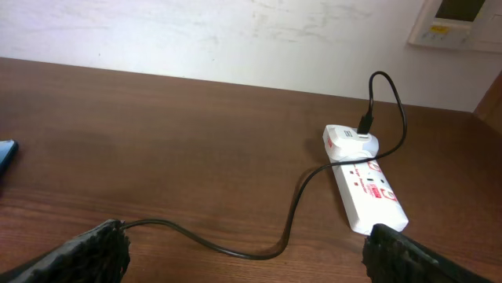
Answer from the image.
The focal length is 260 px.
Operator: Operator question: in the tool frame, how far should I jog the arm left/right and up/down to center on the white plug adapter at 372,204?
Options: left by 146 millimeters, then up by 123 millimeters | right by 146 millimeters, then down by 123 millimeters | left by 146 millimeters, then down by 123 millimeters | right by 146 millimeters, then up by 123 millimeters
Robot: right by 146 millimeters, then down by 123 millimeters
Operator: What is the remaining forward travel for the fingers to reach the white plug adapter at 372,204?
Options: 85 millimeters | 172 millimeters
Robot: 172 millimeters
